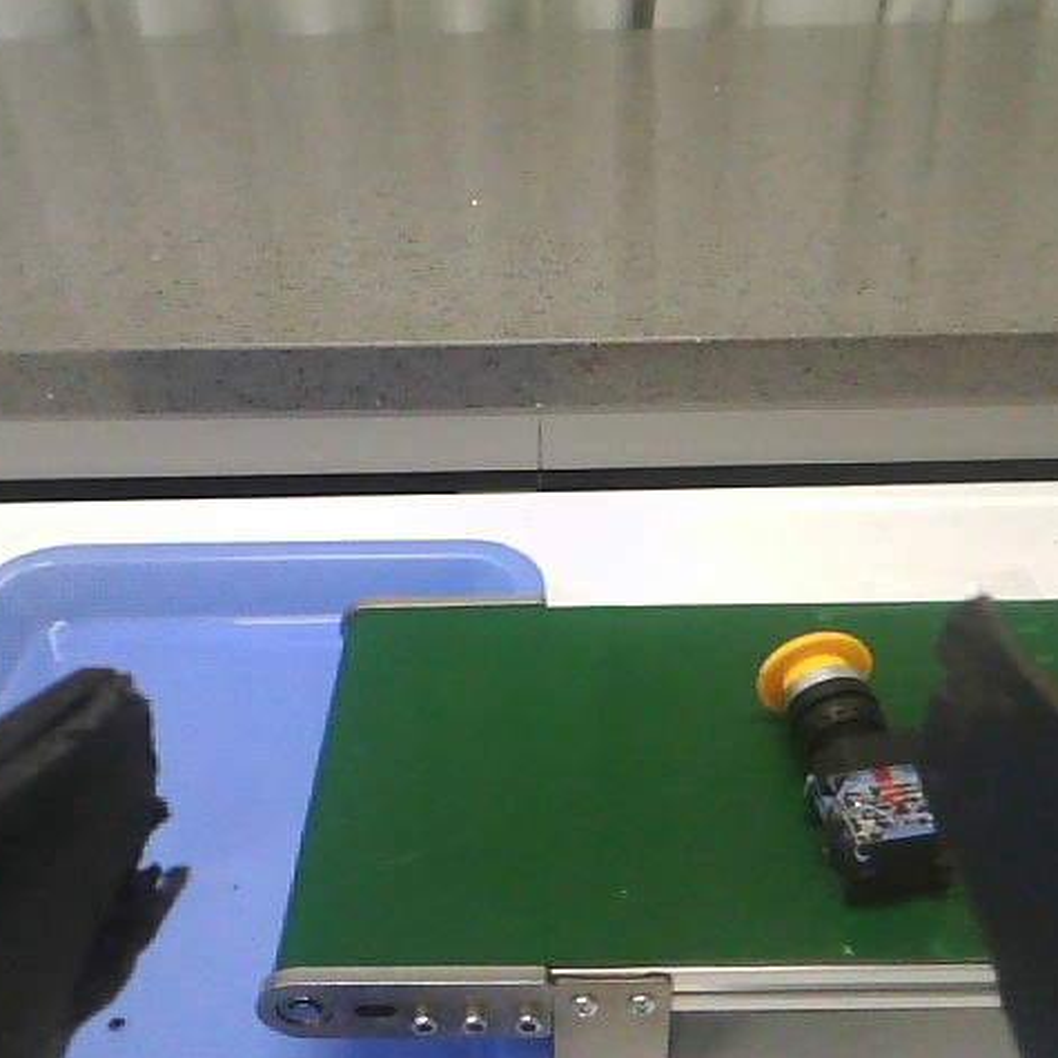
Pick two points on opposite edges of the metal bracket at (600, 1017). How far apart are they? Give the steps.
Real size ≈ 3.3 cm
Edge pixels: (553, 1017), (669, 1017)
Size in pixels = 669 − 553 = 116 px
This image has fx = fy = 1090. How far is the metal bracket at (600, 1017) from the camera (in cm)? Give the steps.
Distance = focal length × real size ÷ size in pixels = 1090 × 3.3 ÷ 116 = 31.0 cm
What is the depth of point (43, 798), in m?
0.082
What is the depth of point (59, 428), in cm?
58.4
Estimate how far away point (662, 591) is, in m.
0.532
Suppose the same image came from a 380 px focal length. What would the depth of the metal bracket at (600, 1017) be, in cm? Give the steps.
Distance = focal length × real size ÷ size in pixels = 380 × 3.3 ÷ 116 = 10.8 cm
